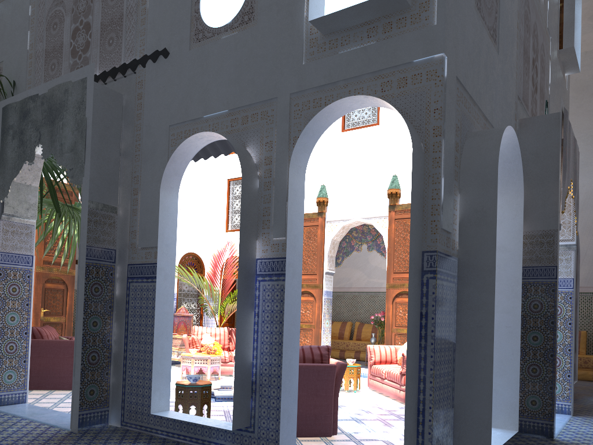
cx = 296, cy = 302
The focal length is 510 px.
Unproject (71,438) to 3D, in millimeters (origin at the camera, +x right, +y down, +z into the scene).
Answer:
(-1373, 827, 3096)

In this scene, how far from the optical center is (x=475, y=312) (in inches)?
96.6

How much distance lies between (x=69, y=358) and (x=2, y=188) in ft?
6.68

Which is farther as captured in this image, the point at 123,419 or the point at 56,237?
the point at 56,237

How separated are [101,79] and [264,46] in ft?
4.90

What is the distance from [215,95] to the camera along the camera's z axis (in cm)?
306

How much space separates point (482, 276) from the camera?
2443 mm

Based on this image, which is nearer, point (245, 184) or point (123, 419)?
point (245, 184)

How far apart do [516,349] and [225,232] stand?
273 inches

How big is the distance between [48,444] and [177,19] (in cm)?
275

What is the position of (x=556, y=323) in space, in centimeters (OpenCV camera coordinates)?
(181, 15, 352)

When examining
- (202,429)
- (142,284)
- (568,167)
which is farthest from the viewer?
(568,167)

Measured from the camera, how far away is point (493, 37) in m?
3.05

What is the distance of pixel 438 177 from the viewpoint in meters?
2.27

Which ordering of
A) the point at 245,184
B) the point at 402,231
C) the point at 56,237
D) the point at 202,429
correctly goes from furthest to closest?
1. the point at 402,231
2. the point at 56,237
3. the point at 202,429
4. the point at 245,184

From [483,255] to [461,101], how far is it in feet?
2.58

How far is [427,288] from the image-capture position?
2.28 m

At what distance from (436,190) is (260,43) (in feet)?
4.63

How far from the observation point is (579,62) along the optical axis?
578 cm

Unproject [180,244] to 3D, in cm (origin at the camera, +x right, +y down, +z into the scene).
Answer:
(-194, -97, 852)

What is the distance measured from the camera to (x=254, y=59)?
9.50ft

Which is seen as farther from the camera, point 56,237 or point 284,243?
point 56,237

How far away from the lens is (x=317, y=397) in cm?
363
